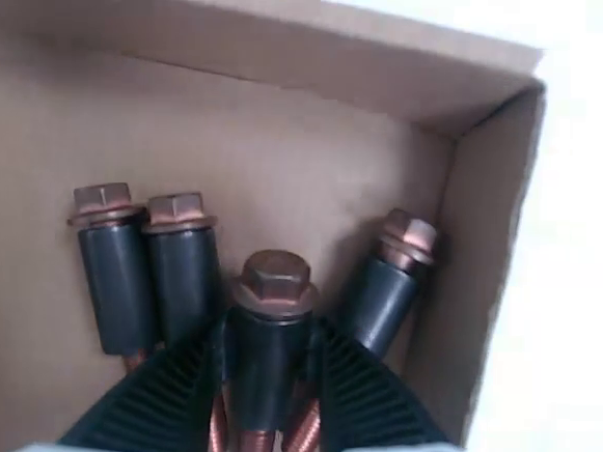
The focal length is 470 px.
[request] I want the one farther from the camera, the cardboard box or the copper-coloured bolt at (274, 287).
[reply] cardboard box
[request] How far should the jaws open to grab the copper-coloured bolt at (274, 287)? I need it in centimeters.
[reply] 1.9
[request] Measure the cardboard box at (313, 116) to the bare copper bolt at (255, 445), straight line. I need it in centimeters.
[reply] 9.5
